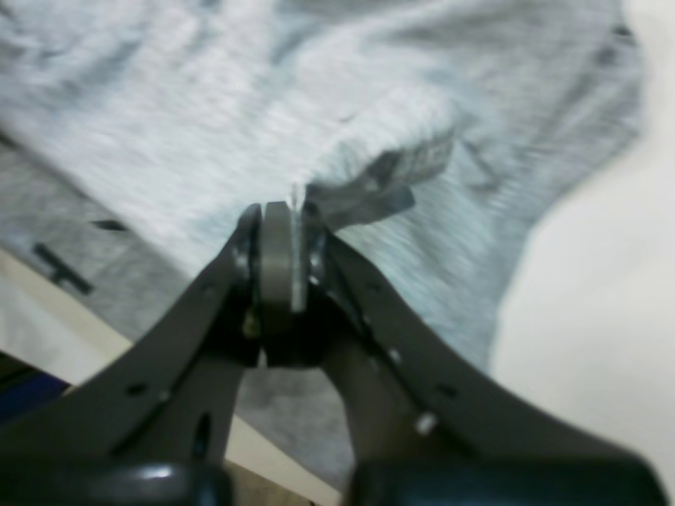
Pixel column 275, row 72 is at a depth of 15.8 centimeters.
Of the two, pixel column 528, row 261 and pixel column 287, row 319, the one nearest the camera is pixel column 287, row 319.
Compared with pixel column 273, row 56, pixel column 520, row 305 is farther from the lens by 2.6 centimeters.
